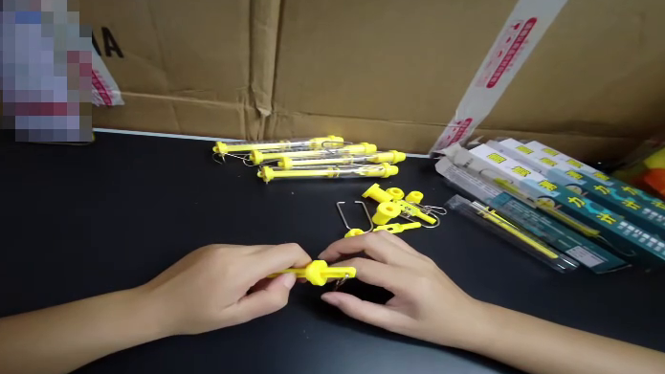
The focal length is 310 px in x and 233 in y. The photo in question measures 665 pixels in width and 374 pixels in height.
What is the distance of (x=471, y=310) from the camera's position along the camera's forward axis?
0.734ft

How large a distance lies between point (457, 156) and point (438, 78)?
0.118 meters

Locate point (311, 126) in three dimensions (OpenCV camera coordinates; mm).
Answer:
(-30, -102, 420)

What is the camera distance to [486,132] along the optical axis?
459 mm

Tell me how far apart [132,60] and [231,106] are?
11.1cm

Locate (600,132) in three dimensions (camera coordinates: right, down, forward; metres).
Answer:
(0.360, -0.093, 0.488)

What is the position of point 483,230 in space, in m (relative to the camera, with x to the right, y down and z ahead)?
(0.163, 0.064, 0.358)

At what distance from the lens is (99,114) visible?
1.196ft

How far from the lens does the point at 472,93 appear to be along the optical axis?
408 millimetres

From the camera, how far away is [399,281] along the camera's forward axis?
0.683 feet

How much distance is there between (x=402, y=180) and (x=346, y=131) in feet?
0.379

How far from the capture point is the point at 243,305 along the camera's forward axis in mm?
181

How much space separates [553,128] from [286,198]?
385 millimetres

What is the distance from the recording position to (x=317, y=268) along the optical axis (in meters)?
0.203

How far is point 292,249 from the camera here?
7.89 inches

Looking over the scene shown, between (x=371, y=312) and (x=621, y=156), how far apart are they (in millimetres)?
538

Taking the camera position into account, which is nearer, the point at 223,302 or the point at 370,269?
the point at 223,302

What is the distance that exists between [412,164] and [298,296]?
0.309 meters

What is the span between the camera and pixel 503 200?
0.389 metres
